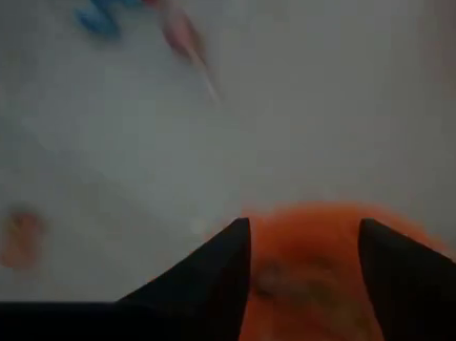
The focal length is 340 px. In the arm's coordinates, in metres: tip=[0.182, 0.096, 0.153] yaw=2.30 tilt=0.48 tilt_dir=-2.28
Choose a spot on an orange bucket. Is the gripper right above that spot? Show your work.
Orange bucket: pixel (307, 257)
Where the gripper would land: (302, 220)
Offset right in the image: about 0.004 m
Offset up in the image: about -0.029 m
Image right, in the arm's axes = (cos(yaw), sin(yaw)) = (cos(2.30), sin(2.30)) = (-0.666, 0.746)
Image up, in the arm's axes = (-sin(yaw), cos(yaw)) = (-0.746, -0.666)
Move = offset right * image right + offset up * image up = 0.004 * (-0.666, 0.746) + (-0.029) * (-0.746, -0.666) = (0.019, 0.022) m
New position = tip + move = (0.182, 0.096) + (0.019, 0.022) = (0.201, 0.118) m
Length of the move = sqrt(0.019^2 + 0.022^2) = 0.029 m
Lined up (within 0.02 m)? 0.029 >= 0.02, so no
